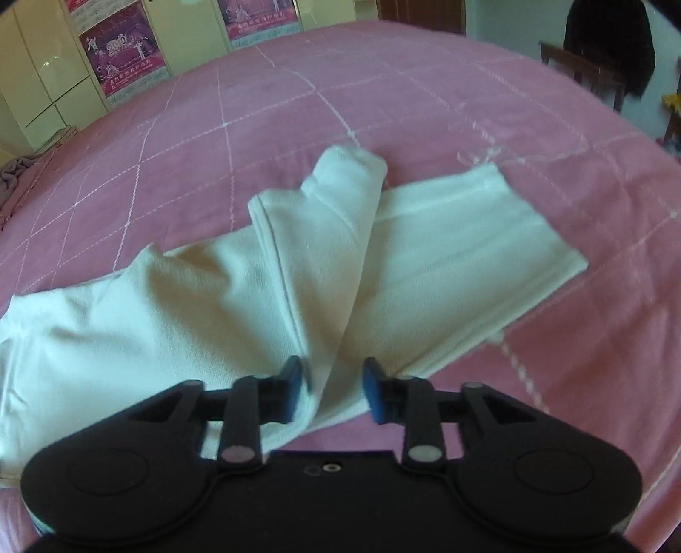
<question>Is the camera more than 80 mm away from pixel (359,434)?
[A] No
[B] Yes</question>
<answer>B</answer>
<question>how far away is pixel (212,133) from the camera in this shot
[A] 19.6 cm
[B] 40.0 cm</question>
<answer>B</answer>
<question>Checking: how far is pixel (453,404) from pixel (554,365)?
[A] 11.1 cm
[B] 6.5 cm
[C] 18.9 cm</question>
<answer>A</answer>
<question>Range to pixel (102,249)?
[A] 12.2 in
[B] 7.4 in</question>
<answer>A</answer>
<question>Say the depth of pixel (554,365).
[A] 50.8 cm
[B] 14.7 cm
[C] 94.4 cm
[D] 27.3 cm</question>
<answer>B</answer>
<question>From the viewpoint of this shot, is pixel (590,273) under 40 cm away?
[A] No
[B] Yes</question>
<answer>B</answer>
